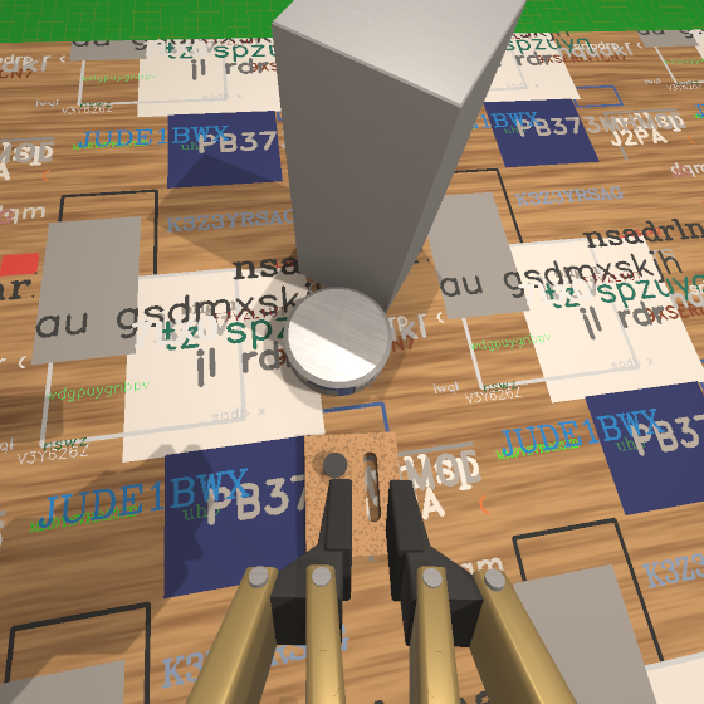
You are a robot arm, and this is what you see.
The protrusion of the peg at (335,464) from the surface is 1.3cm.
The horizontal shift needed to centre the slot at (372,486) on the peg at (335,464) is 3.1cm.
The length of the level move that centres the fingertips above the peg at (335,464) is 2.1cm.
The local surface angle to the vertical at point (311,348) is 90 degrees.
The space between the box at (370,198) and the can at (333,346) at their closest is 0.5cm.
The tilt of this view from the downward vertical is 20 degrees.
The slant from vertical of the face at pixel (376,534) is 90 degrees.
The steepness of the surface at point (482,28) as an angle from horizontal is 0 degrees.
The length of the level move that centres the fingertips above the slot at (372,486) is 2.1cm.
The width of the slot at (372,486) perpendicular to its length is 1.0cm.
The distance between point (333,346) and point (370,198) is 11.3cm.
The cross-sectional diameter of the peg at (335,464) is 1.8cm.
